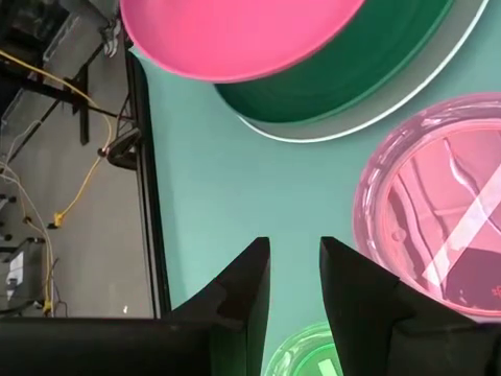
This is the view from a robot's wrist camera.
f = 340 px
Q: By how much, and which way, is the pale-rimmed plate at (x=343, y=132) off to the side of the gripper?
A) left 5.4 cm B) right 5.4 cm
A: B
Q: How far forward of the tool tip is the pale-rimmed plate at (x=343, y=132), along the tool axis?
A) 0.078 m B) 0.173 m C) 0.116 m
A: B
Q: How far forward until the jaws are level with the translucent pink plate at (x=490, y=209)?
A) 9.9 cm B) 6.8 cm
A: A
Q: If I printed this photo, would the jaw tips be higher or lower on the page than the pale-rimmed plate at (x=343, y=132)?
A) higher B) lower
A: B
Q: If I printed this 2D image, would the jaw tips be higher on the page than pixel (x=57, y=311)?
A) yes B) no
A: A
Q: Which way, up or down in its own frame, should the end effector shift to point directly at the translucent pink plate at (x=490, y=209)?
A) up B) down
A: B
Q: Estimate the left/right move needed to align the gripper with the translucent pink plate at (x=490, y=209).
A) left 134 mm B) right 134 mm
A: B
